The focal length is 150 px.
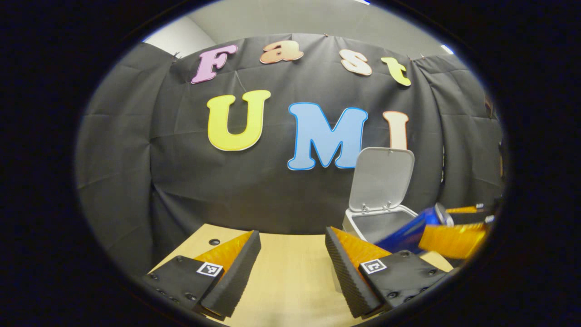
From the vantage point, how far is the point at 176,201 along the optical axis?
0.653m

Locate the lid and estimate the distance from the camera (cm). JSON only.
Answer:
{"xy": [383, 177], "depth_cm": 34.5}

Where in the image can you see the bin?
(376, 222)

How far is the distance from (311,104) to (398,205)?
1.898 ft

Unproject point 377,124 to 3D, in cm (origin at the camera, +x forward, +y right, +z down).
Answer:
(59.1, 43.1, -24.7)

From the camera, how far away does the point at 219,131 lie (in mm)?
602

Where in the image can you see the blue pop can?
(408, 231)

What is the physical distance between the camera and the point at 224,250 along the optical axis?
0.302 feet

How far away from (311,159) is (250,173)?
0.271m

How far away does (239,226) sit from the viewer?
2.112ft

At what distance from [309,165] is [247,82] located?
0.555m

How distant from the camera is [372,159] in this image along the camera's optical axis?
0.335 meters

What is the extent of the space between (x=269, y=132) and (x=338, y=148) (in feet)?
1.011

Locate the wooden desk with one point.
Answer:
(290, 281)

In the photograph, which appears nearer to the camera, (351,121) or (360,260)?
(360,260)

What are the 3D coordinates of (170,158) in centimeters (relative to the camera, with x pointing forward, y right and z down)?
(61.1, -67.0, -6.1)

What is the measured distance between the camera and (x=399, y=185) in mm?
348

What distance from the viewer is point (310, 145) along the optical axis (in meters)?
0.598

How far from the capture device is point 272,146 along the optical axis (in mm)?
605
